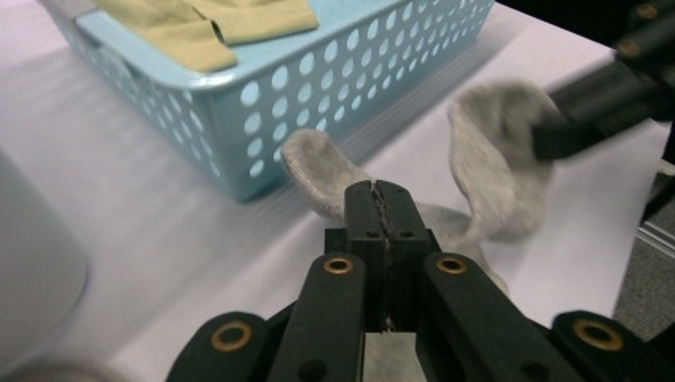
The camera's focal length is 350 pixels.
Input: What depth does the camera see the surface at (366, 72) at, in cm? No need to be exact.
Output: Approximately 19cm.
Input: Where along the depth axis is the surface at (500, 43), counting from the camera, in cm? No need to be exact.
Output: Approximately 31cm.
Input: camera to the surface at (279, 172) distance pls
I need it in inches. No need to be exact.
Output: Approximately 7in.
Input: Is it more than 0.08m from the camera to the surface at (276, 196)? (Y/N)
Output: Y.
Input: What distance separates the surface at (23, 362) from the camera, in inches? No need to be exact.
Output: Approximately 5in.
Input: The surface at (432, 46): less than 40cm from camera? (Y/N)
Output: Y.
